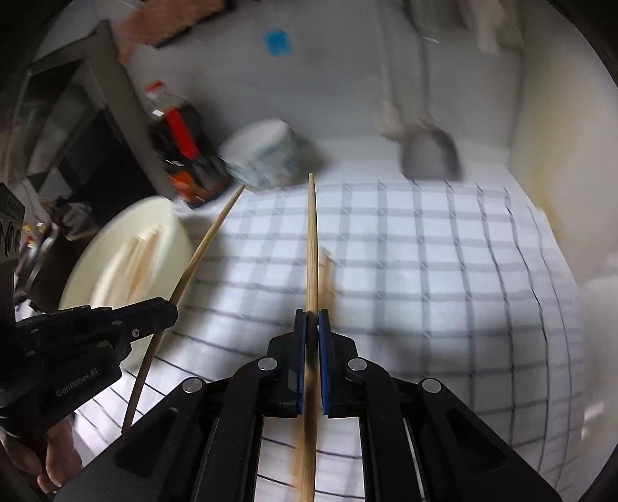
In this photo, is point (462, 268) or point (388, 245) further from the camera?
point (388, 245)

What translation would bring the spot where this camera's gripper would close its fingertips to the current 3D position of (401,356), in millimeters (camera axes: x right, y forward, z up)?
(80, 61, -47)

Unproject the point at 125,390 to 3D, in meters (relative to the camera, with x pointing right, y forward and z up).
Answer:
(-0.244, 0.207, -0.167)

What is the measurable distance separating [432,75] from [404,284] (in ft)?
1.061

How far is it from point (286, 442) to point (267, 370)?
0.143 metres

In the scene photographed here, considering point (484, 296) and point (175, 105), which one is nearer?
point (484, 296)

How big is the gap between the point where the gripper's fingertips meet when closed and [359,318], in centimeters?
10.5

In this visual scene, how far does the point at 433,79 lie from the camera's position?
249mm

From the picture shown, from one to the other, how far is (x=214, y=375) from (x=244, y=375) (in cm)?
17.6

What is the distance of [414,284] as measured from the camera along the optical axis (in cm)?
23.0

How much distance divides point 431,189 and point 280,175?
21.8 cm

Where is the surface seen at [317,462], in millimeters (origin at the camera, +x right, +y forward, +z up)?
(6, 145, -163)

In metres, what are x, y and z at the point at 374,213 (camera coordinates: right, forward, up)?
(0.081, 0.292, 0.064)

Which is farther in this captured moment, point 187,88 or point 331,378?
point 187,88

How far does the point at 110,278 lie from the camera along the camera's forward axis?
1.061 feet

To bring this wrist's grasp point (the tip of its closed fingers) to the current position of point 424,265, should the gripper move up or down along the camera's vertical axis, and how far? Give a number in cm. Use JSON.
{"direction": "up", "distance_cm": 3.4}

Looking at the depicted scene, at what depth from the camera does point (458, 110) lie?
0.279 m

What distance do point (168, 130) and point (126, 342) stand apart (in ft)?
1.170

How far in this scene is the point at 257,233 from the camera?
12.75 inches

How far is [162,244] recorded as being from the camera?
0.338m

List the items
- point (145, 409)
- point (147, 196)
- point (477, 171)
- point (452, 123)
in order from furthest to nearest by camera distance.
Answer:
point (147, 196) → point (477, 171) → point (452, 123) → point (145, 409)

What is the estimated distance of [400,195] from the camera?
0.289 m

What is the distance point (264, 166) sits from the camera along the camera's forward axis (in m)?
0.318

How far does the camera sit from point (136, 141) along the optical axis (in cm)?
34.4

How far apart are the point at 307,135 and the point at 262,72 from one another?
0.144m

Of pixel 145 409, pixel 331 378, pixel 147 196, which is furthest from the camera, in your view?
pixel 147 196

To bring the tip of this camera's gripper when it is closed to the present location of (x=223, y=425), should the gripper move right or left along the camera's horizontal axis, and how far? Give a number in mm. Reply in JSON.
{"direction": "left", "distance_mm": 25}
